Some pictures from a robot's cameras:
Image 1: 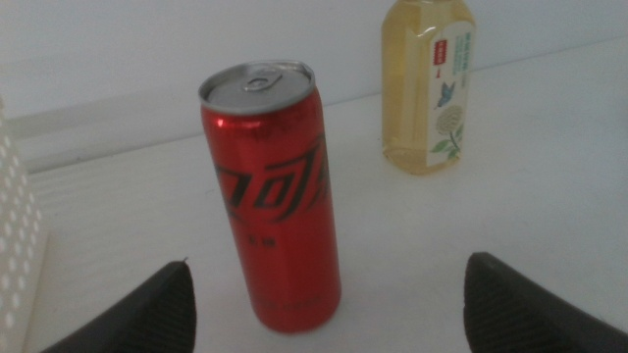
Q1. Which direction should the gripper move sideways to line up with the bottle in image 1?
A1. right

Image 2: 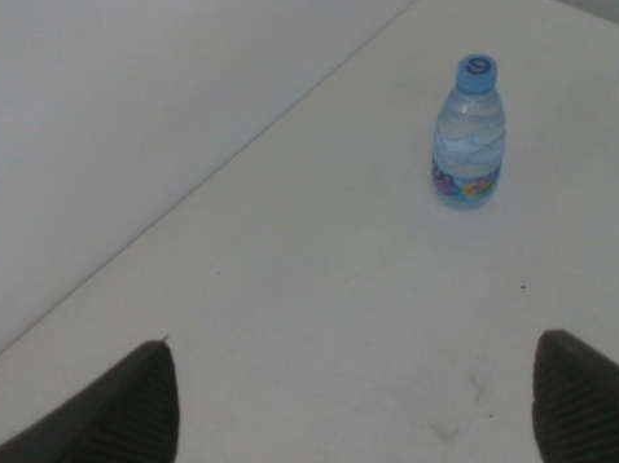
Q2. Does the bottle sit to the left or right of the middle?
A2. right

